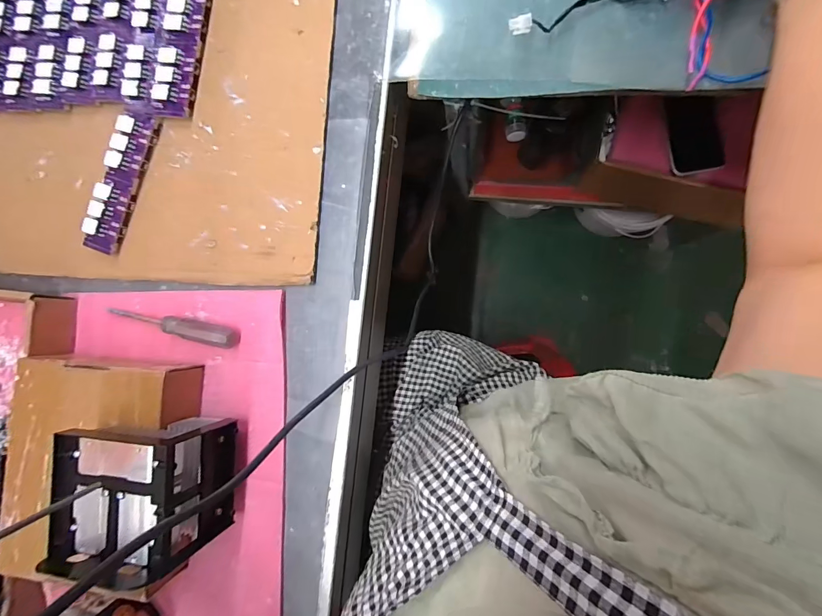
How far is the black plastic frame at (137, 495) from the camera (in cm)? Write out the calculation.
Endpoints: (50, 514), (234, 514)
True size ≈ 17.2 cm
Size in the image = 234 - 50 = 184 px
Focal length ≈ 380 px
Depth = focal length × true size / size in the image = 380 × 17.2 / 184 = 35.5 cm
